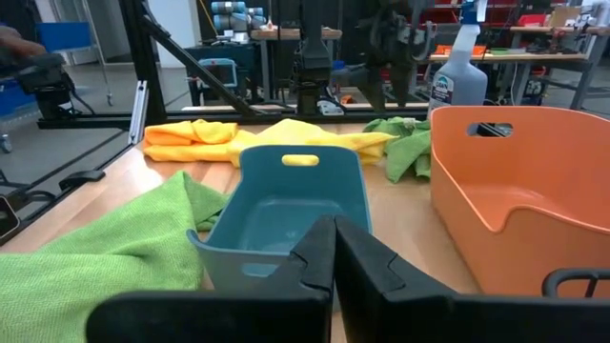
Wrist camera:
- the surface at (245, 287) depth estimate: 220 millimetres
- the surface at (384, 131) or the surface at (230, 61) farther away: the surface at (230, 61)
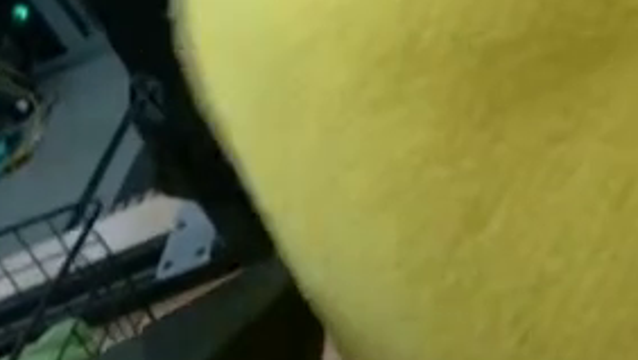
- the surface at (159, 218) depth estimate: 761 millimetres
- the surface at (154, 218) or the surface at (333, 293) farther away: the surface at (154, 218)
